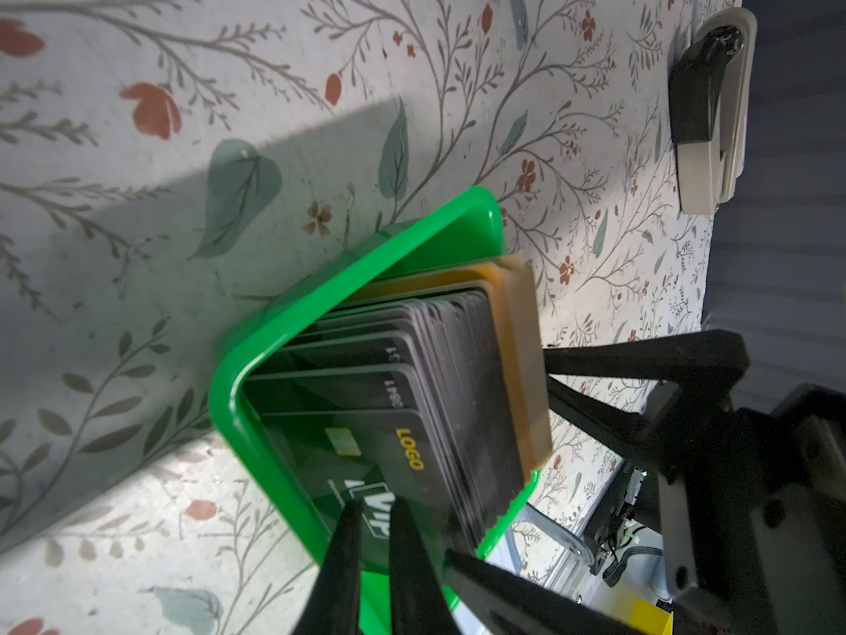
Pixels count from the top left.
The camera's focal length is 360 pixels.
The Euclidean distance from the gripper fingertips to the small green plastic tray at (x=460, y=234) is 8.3 cm.
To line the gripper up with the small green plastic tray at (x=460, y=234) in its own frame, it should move 2.9 cm right and 5.9 cm up.
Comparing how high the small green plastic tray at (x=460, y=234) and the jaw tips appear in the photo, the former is higher.
